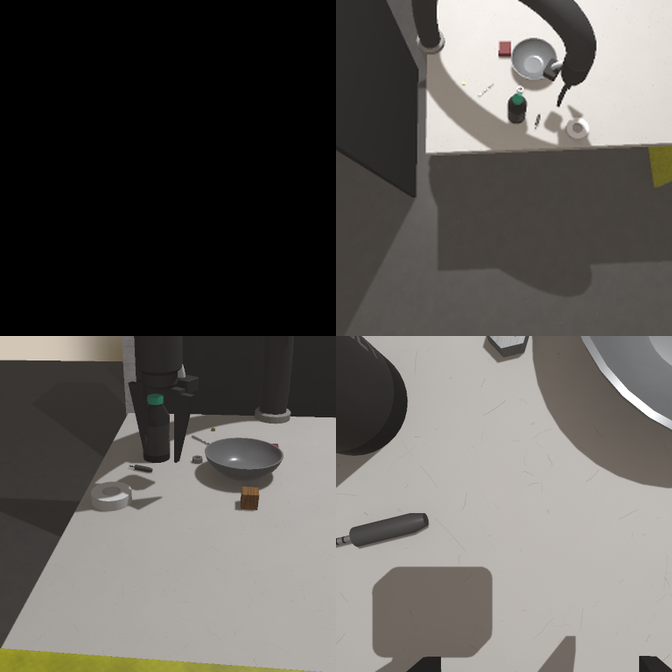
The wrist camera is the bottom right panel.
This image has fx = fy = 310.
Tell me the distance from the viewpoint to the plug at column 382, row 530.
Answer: 16 centimetres
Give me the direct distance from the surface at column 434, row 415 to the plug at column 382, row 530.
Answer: 6 centimetres
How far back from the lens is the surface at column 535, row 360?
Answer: 16 centimetres
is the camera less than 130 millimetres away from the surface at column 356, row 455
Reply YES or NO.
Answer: NO
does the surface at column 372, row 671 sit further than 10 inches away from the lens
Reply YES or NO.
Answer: NO
